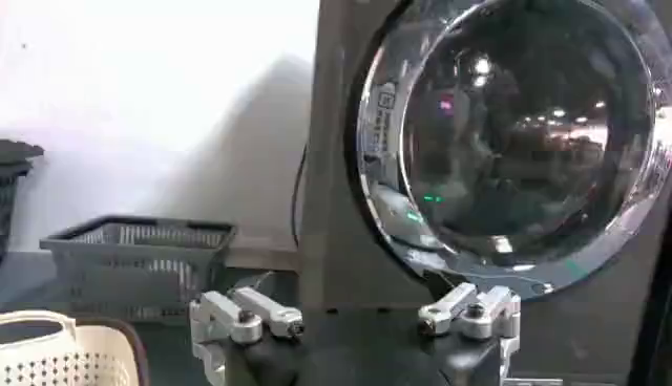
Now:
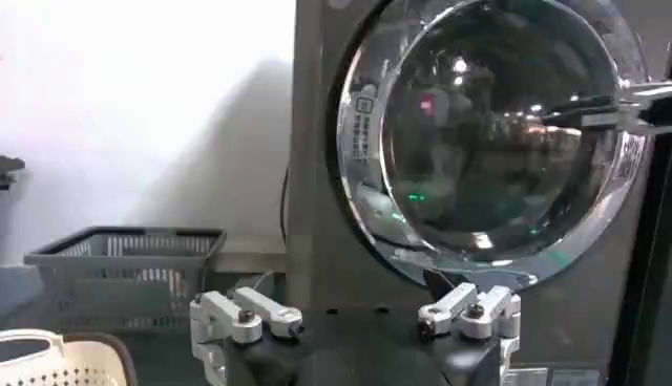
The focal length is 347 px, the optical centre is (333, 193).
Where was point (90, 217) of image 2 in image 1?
[104, 206]
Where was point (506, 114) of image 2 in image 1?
[527, 118]
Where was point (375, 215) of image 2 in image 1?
[390, 214]
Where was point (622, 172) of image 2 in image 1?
[647, 185]
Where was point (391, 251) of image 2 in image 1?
[404, 251]
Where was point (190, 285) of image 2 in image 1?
[200, 278]
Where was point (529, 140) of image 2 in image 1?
[551, 146]
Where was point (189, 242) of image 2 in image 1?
[200, 235]
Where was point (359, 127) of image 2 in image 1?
[380, 123]
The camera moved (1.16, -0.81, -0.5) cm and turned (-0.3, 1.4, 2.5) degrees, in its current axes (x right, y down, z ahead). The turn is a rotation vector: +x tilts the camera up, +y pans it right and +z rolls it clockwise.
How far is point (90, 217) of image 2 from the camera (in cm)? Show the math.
Match in image 1: (104, 206)
Lens distortion: small
Without the rotation = (104, 206) rotated by (0.3, -1.4, -2.5) degrees = (92, 215)
Parallax in x = 92 − 90 = 2 px, too small to triangulate
Estimated depth ≈ 129.9 cm
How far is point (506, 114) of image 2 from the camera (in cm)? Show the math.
Match in image 1: (527, 118)
Lens distortion: small
Without the rotation = (527, 118) rotated by (0.3, -1.4, -2.5) degrees = (513, 109)
Parallax in x = 513 − 506 = 7 px, too small to triangulate
Estimated depth ≈ 56.3 cm
